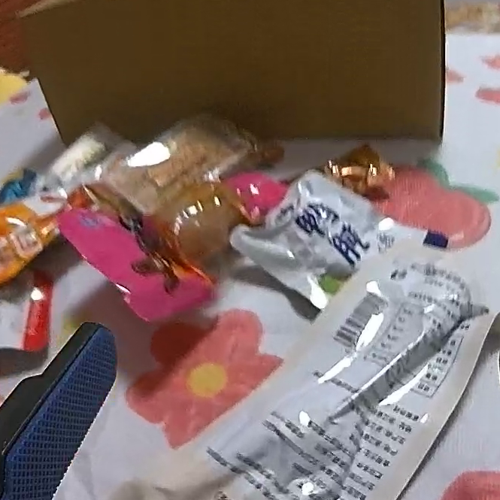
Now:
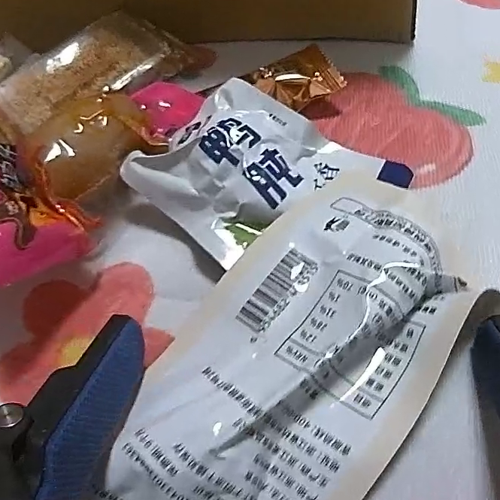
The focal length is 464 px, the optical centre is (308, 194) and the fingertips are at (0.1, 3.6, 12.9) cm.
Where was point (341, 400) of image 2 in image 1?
[409, 387]
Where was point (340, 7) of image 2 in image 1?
[383, 110]
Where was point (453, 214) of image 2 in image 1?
[478, 265]
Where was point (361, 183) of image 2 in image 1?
[411, 247]
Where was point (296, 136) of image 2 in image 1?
[362, 215]
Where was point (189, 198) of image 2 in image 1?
[288, 260]
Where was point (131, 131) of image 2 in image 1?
[236, 210]
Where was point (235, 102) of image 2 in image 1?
[314, 190]
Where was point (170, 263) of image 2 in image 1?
[272, 308]
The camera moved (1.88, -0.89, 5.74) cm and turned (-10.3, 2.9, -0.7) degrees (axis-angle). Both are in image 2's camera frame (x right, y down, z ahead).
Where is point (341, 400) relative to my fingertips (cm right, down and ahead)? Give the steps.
In image 1: (409, 387)
Lens distortion: significant, but it mostly cancels in the depth
Without the rotation = (409, 387) rotated by (10.3, -2.9, 0.7) degrees = (378, 295)
Parallax in y = 295 - 400 = -105 px
Pixels from centre = 295 - 194 = 101 px
Depth = (focal length * move down - pixels from centre * move ahead) / parallax = (464 * (-0.89) - 101 * 5.74) / (-105) = (-412.96 - 579.74) / (-105) = -992.7 / (-105) = 9.5 cm
Right of the camera ≈ 0.7 cm
Down from the camera ≈ 4.5 cm
From the fingertips = (right, down, depth) - fingertips = (0.7, 4.5, 9.5) - (0.1, 3.6, 12.9) = (0.6, 0.9, -3.4) cm
Is that point where the fingertips would close? maybe
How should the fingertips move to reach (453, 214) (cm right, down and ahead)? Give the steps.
In image 1: (478, 265)
Lens distortion: too large to triangulate
Depth ≈ 14.9 cm
Right of the camera ≈ 4.9 cm
Down from the camera ≈ 0.7 cm
From the fingertips = (right, down, depth) - fingertips = (4.9, 0.7, 14.9) - (0.1, 3.6, 12.9) = (4.8, -2.9, 2.0) cm
Is that point where the fingertips would close? no
